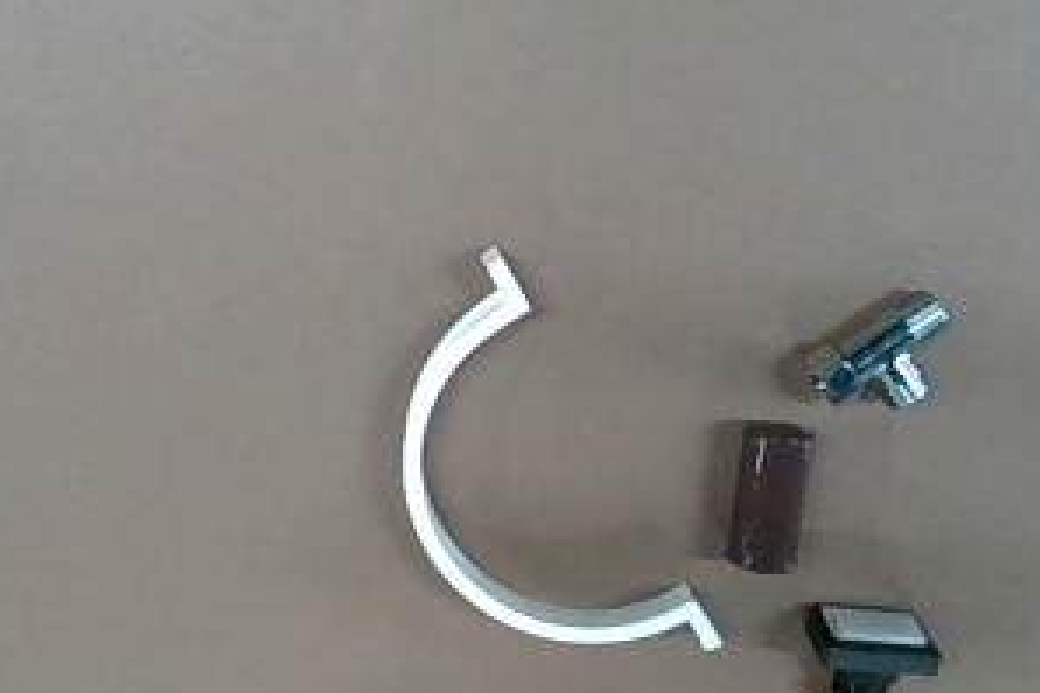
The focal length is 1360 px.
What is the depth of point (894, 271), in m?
0.577
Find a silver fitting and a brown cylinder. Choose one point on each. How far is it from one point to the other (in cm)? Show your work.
Silver fitting: at (866, 358), depth ≈ 56.5 cm
Brown cylinder: at (775, 449), depth ≈ 57.1 cm
Difference in the image plane ≈ 5.3 cm
Depth difference = 57.1 - 56.5 = 0.6 cm
Total distance = √(difference in the image plane² + depth difference²) = √(5.3² + 0.6²) = 5.3 cm
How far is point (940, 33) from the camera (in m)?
0.555
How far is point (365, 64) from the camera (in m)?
0.569
